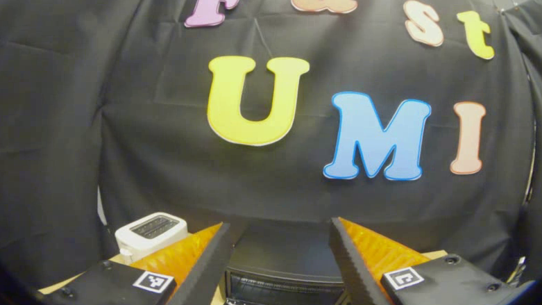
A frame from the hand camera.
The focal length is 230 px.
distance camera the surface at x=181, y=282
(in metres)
0.080
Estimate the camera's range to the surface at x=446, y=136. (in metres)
0.617
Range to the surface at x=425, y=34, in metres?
0.580
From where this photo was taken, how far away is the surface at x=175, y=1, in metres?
0.708
